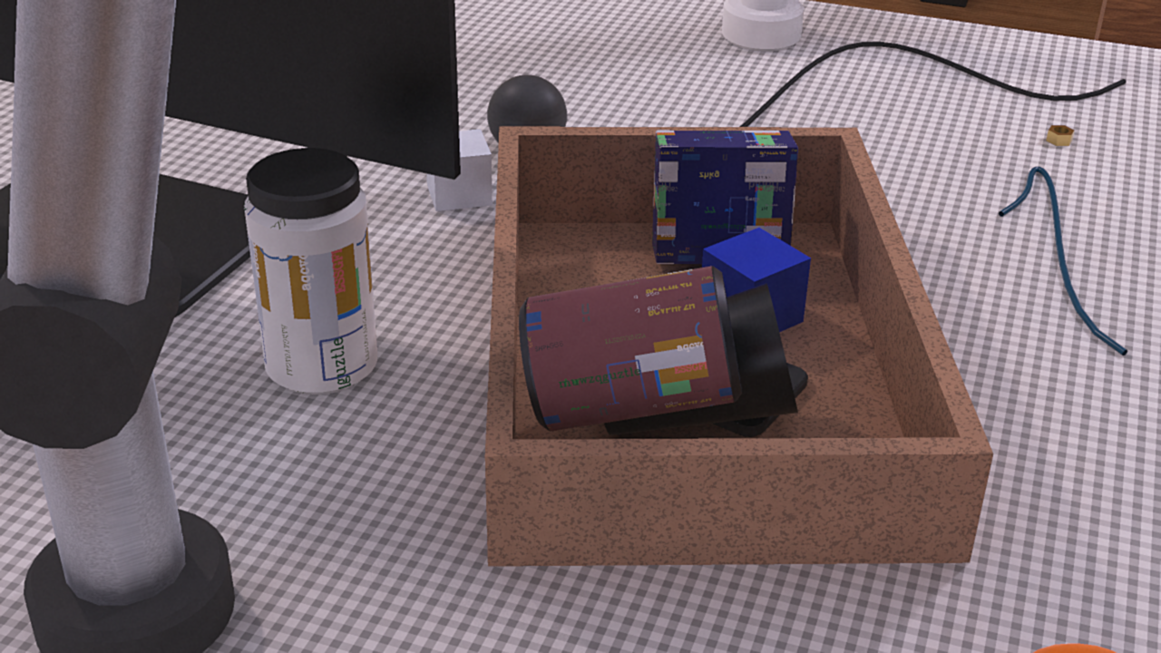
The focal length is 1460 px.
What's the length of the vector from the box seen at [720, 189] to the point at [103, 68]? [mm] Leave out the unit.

531

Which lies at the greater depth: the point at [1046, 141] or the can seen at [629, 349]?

point at [1046, 141]

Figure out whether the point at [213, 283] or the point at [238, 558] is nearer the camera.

point at [238, 558]

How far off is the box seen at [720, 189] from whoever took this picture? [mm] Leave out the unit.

1007

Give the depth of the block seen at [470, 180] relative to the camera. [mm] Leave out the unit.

1098

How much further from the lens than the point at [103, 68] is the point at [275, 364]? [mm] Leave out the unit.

345

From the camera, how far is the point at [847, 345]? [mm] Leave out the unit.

958

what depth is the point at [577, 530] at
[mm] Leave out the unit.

771

